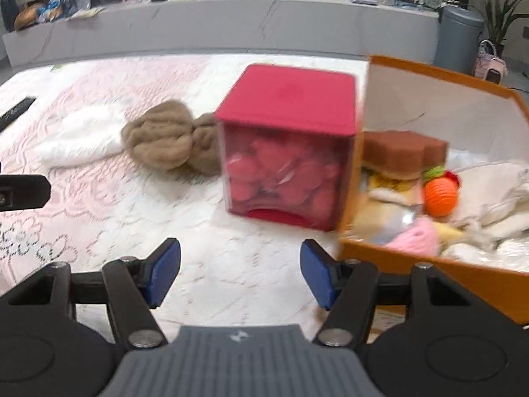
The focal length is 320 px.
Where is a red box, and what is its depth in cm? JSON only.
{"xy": [288, 145], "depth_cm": 26.3}
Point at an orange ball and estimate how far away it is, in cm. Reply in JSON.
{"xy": [440, 199], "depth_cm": 27.3}
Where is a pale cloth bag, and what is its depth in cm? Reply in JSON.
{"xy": [506, 197], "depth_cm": 23.5}
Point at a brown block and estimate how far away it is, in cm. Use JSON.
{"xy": [404, 147], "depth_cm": 28.2}
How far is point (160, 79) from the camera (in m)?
0.57
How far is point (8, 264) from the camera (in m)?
0.28
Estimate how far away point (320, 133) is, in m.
0.24
